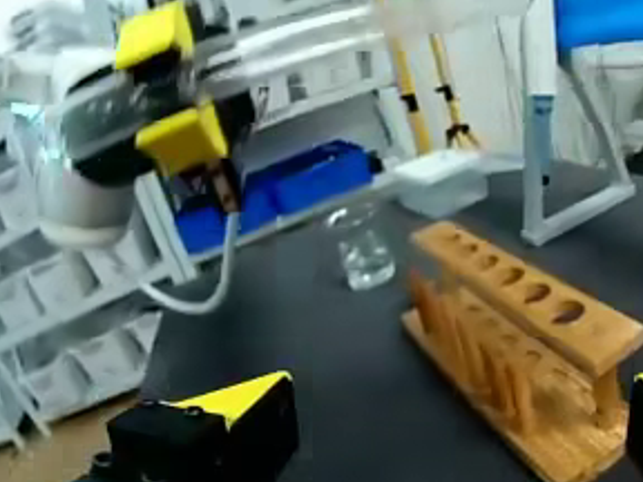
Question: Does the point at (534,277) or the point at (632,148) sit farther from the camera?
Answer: The point at (632,148)

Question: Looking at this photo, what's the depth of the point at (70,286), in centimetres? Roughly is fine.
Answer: ~191 cm

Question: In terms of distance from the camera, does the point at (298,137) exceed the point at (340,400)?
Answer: Yes

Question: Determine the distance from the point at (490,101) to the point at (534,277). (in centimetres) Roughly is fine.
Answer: ~258 cm

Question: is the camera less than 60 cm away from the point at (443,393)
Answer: Yes

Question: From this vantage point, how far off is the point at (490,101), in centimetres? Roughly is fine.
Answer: ~255 cm

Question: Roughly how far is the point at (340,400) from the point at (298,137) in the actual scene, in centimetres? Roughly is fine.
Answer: ~221 cm

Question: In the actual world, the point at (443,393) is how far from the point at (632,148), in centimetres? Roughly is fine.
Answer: ~271 cm

